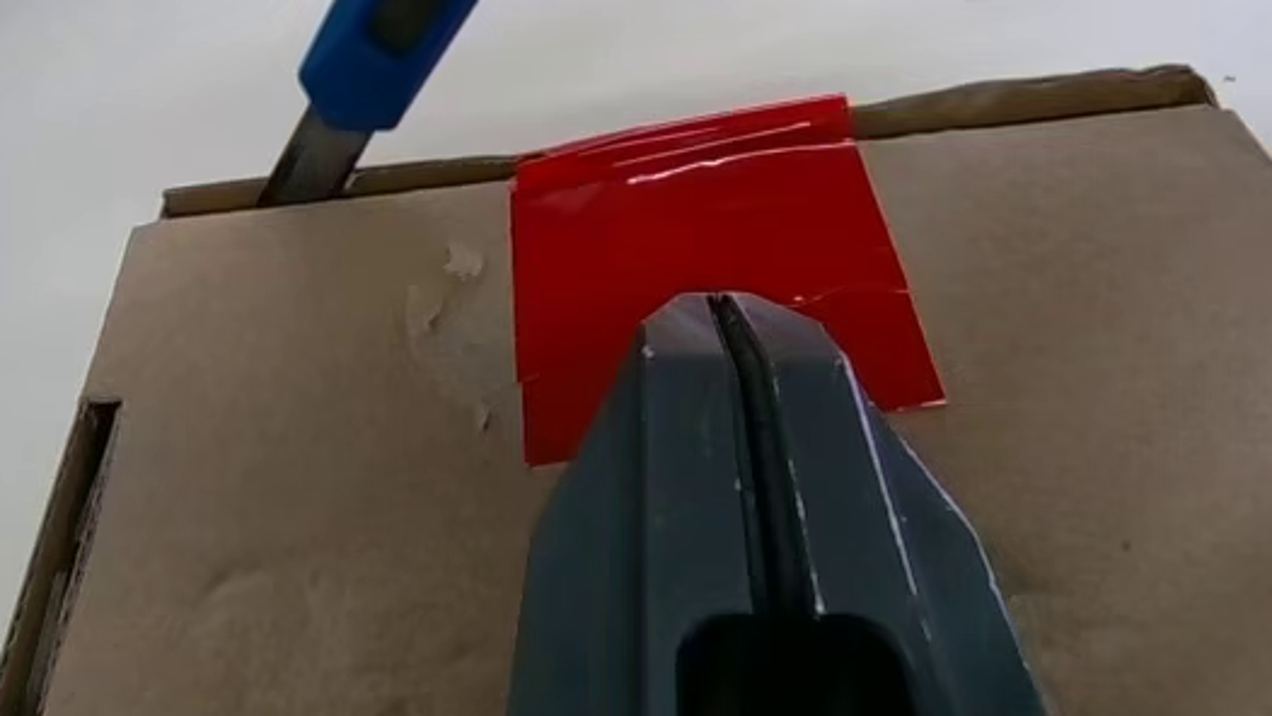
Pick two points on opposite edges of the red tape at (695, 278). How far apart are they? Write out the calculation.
Actual span ≈ 4.6 cm
Edges: (513, 307), (893, 248)
Apparent span = √((893 - 513)² + (307 - 248)²) = 385 px
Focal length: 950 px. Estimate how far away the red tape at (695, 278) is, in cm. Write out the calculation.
Distance from the camera = focal length · actual span / apparent span = 950 · 4.6 / 385 = 11.4 cm
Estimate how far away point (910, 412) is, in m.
0.10
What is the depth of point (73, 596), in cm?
9.2
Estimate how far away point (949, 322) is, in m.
0.11
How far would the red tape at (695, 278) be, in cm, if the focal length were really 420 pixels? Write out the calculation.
Distance from the camera = focal length · actual span / apparent span = 420 · 4.6 / 385 = 5.0 cm
